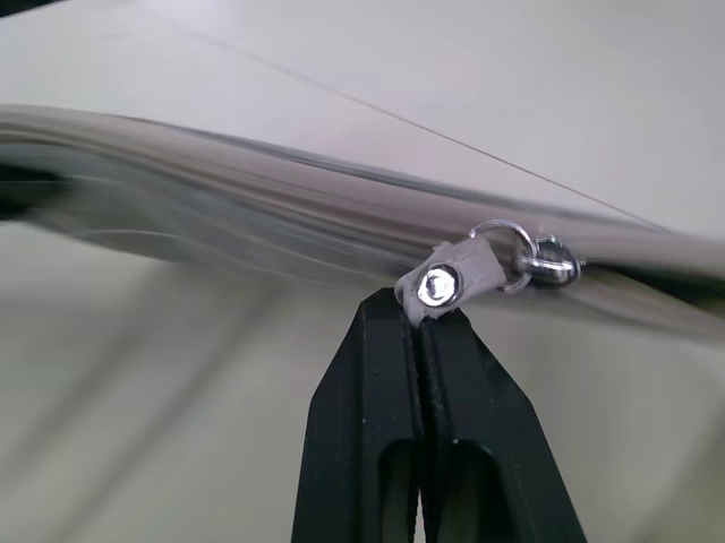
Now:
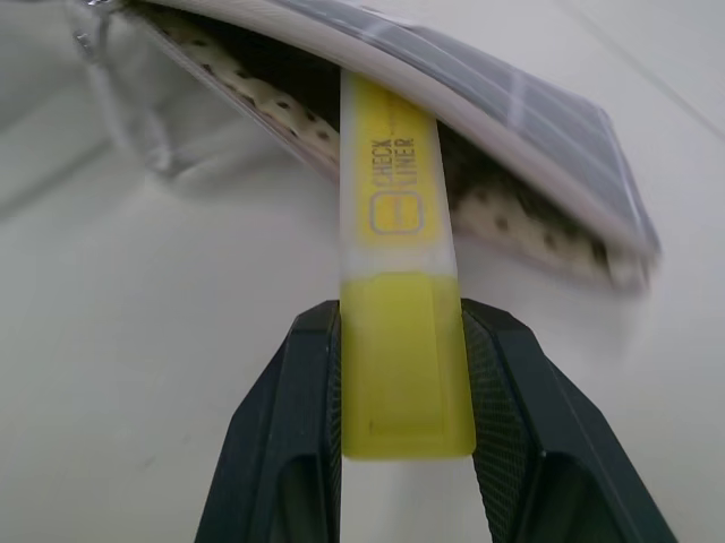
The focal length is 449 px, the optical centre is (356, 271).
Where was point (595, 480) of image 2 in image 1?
on the gripper
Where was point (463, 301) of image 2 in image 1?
on the gripper
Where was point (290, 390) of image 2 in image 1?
on the gripper
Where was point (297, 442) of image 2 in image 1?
on the gripper
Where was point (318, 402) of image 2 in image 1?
on the gripper
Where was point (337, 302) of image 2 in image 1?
on the gripper
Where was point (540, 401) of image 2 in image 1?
on the gripper
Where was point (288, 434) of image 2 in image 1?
on the gripper
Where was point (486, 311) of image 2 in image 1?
on the gripper
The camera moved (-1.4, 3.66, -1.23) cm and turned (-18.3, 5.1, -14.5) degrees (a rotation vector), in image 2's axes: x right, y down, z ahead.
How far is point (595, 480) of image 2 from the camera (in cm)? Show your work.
Match in image 1: it moves with the camera, so can't triangulate
Depth ≈ 5.6 cm
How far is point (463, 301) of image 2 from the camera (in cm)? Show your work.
Match in image 1: it moves with the camera, so can't triangulate
Depth ≈ 9.4 cm
